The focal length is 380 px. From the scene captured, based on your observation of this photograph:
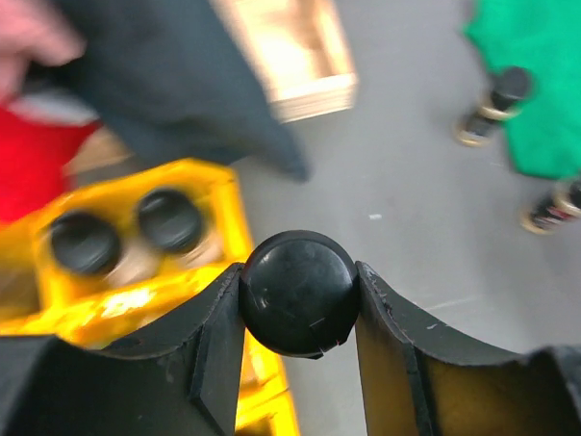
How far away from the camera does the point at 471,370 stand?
43mm

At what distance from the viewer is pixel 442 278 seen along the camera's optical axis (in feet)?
1.39

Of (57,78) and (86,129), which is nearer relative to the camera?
(57,78)

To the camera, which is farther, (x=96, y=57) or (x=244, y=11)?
(x=244, y=11)

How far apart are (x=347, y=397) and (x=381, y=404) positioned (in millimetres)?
333

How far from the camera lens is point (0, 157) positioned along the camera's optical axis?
0.22 metres

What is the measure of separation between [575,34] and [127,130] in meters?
0.58

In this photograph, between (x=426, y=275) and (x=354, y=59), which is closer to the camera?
(x=426, y=275)

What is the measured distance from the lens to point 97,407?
46 millimetres

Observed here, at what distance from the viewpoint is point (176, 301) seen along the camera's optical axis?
35.9 cm

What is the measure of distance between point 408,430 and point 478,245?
414mm

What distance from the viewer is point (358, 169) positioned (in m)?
0.46

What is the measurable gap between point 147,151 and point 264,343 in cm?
34.0

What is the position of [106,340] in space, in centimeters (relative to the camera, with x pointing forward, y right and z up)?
(38.0, -18.7, -12.4)

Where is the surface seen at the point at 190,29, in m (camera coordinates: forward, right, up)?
(0.222, -0.059, 0.111)

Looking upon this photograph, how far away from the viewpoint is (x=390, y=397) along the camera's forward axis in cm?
8.3

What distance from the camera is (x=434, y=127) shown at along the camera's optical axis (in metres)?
0.48

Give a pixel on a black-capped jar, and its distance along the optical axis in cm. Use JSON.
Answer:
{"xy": [298, 310], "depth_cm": 12.0}
